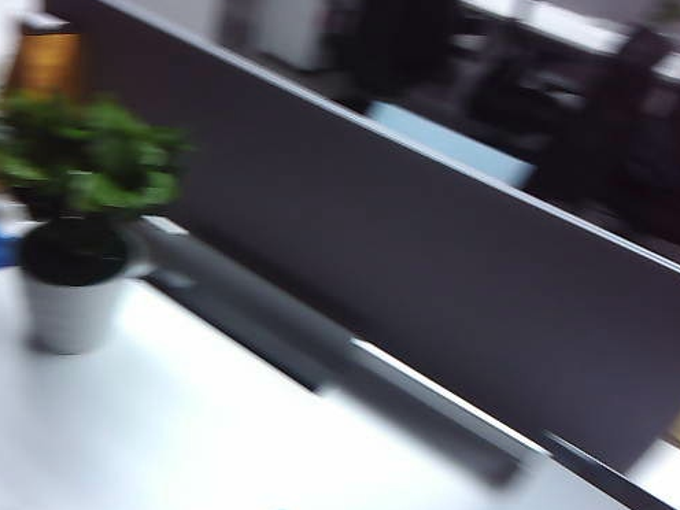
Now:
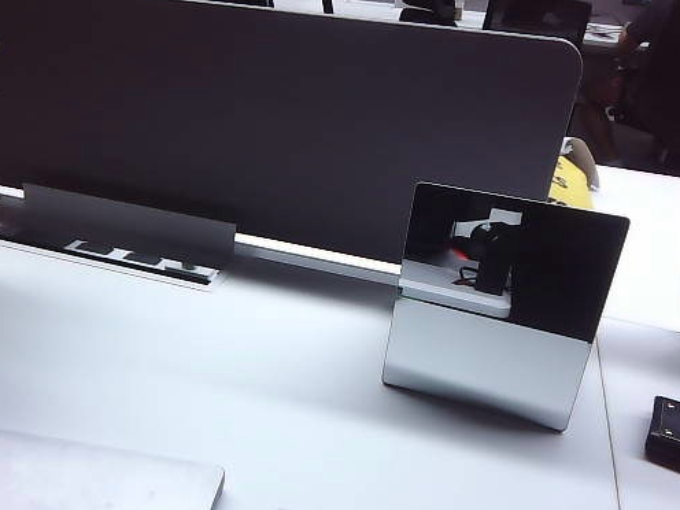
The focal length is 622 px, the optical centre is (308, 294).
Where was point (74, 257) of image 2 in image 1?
[208, 325]
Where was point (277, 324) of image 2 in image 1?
[378, 471]
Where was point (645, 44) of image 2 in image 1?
out of view
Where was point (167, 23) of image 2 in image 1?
[355, 147]
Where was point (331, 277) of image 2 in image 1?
[440, 418]
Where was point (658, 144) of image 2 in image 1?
out of view
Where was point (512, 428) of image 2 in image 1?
out of view
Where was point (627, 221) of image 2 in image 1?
out of view
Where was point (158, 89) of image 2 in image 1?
[327, 197]
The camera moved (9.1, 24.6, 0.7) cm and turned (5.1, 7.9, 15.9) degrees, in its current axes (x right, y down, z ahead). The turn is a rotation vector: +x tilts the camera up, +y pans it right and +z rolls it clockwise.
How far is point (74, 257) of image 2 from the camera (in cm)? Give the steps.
Same point in image 1: (208, 325)
Lens distortion: small
With the camera's turn undone = (208, 325) rotated by (-5.1, -7.9, -15.9) degrees = (138, 422)
Shift in y = 422 - 257 = 165 px
Pixels from centre = 422 - 294 = 128 px
Depth = (focal length × move down - pixels from centre × move ahead) / shift = (622 × 24.6 - 128 × 0.7) / 165 = (15301.2 - 89.6) / 165 = 15211.6 / 165 = 92.2 cm
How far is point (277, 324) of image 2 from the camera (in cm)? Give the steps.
Same point in image 1: (378, 471)
Lens distortion: small
With the camera's turn undone = (378, 471) rotated by (-5.1, -7.9, -15.9) degrees = (348, 515)
Shift in y = 515 - 324 = 191 px
Pixels from centre = 515 - 294 = 221 px
Depth = (focal length × move down - pixels from centre × move ahead) / shift = (622 × 24.6 - 221 × 0.7) / 191 = (15301.2 - 154.7) / 191 = 15146.5 / 191 = 79.3 cm
